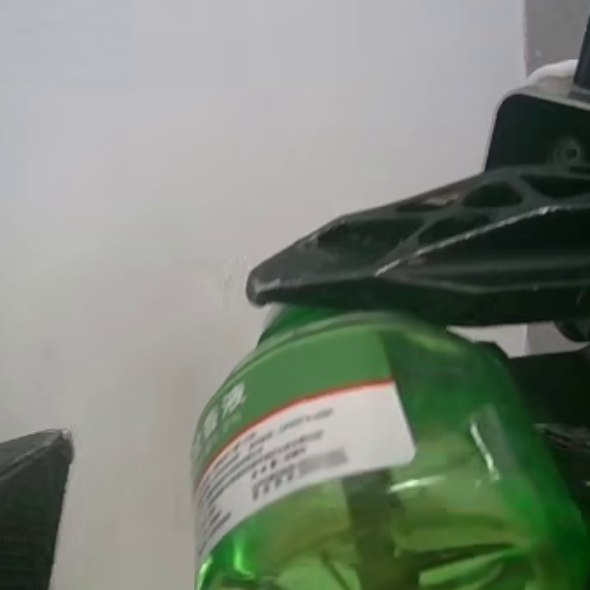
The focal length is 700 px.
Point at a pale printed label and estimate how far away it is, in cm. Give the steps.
Position in the image: (345, 431)
Opposite edges: (199, 505), (401, 408)
Apparent size = sqrt((401 - 199)^2 + (505 - 408)^2) = 224 px
Real size: about 2.7 cm
Distance from the camera = focal length * real size / apparent size = 700 * 2.7 / 224 = 8.4 cm
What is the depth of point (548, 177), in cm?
10.4
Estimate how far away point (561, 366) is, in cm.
13.0
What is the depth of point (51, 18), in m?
0.20
